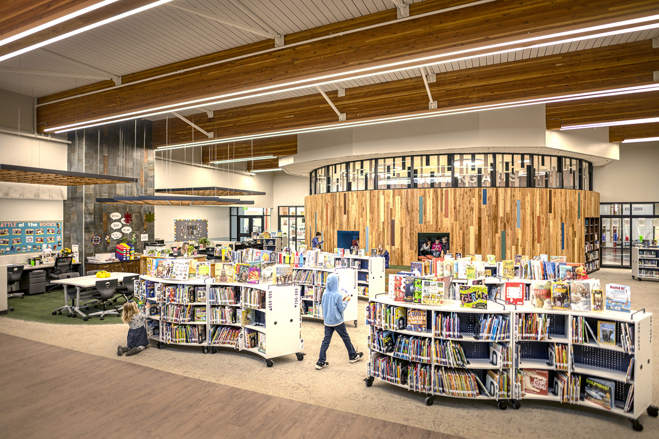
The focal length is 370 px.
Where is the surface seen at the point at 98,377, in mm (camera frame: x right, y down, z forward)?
(-3429, 2341, 5562)

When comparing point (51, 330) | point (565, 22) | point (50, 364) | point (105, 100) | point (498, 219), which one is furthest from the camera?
point (498, 219)

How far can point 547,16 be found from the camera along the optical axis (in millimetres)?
4969

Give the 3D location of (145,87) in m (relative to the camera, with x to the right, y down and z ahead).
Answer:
(-4.14, -2.98, 8.44)

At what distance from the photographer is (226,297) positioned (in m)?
6.66

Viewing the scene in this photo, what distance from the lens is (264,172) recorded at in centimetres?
2509

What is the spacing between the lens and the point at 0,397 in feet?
16.1

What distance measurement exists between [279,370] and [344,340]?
3.70 feet

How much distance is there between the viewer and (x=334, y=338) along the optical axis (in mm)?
7551

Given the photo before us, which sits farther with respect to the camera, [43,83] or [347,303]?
[43,83]

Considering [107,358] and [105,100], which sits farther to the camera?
[105,100]

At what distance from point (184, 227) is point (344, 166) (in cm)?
976

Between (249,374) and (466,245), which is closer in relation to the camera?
(249,374)

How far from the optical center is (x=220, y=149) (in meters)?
18.6

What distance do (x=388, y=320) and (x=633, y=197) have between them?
17.7 m

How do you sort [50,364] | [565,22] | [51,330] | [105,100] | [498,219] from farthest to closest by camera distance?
[498,219] > [105,100] > [51,330] > [50,364] > [565,22]

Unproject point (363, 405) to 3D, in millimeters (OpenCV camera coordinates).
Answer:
(425, 2347, 4723)

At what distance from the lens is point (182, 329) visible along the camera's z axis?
6852mm

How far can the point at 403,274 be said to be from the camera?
5469mm

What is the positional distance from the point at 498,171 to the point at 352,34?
8531mm

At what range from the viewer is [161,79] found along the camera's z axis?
824cm

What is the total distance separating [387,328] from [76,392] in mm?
4290

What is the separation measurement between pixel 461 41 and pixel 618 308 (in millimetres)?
4101
